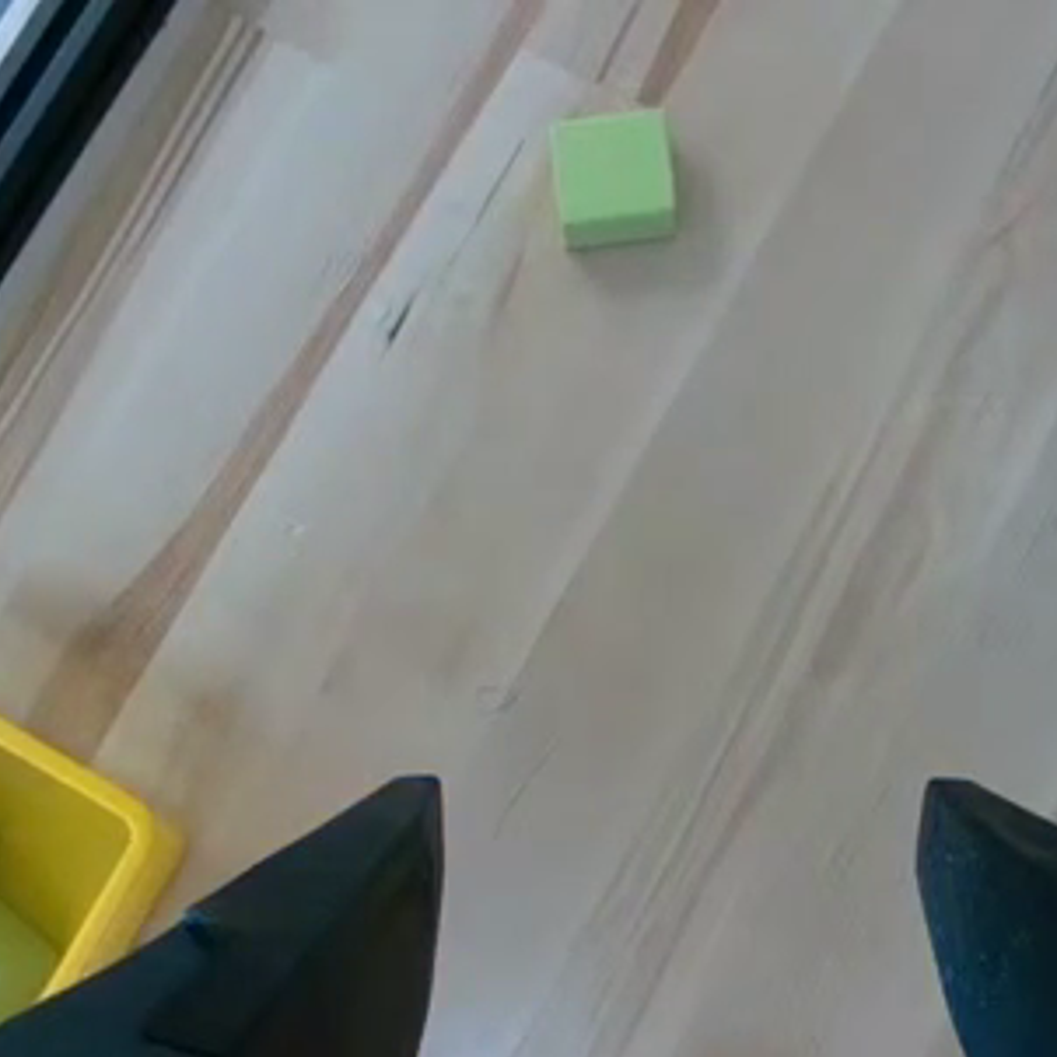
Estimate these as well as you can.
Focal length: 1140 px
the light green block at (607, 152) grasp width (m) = 0.030
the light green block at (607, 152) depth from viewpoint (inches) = 11.8
